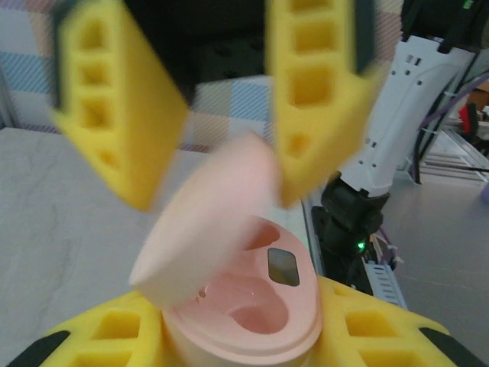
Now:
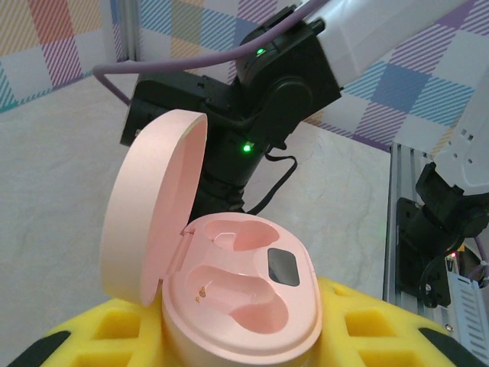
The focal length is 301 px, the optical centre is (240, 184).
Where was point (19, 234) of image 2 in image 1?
out of view
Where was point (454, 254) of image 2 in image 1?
[367, 246]
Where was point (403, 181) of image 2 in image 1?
[312, 189]
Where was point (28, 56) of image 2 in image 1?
out of view
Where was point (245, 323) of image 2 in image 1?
moved
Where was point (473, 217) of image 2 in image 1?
[370, 219]
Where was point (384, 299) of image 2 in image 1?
hidden
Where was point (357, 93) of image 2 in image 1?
[253, 117]
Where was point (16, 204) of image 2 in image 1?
out of view
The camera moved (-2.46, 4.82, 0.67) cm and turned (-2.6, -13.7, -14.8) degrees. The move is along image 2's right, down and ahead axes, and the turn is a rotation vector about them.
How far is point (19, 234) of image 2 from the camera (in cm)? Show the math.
Same point in image 1: out of view, so can't triangulate
Depth by eye ~ 37.4 cm
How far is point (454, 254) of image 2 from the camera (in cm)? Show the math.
Same point in image 1: (367, 246)
Lens distortion: small
Corrected for the turn = (367, 246) rotated by (2.6, 13.7, 14.8) degrees = (438, 283)
Disparity in y = 283 - 254 = 29 px
Pixels from centre = 283 - 184 = 99 px
Depth = (focal length * move down - pixels from centre * move ahead) / disparity = (301 * 4.82 - 99 * 0.67) / 29 = (1450.82 - 66.33) / 29 = 1384.49 / 29 = 47.7 cm
